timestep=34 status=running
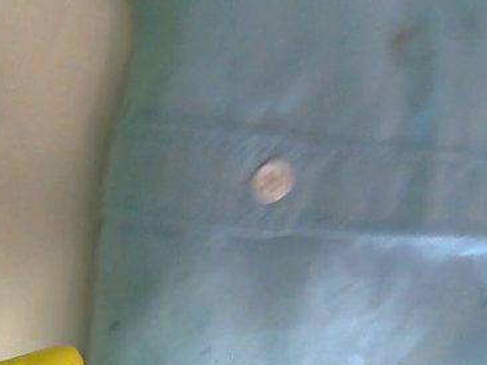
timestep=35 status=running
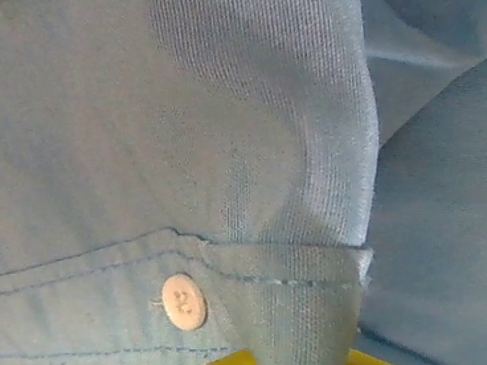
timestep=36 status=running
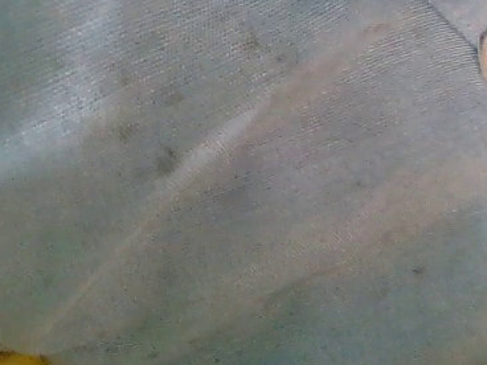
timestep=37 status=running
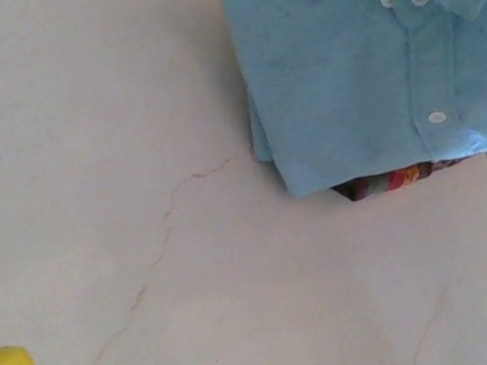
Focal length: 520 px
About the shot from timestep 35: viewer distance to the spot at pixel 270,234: 7.1 centimeters
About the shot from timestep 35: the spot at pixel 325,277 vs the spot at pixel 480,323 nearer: the spot at pixel 325,277
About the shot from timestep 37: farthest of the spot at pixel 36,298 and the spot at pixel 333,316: the spot at pixel 333,316
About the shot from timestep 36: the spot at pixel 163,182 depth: 8.7 centimeters
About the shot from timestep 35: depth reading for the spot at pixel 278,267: 6.9 centimeters
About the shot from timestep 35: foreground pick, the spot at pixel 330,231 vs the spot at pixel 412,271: the spot at pixel 330,231
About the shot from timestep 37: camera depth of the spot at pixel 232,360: 35.3 centimeters
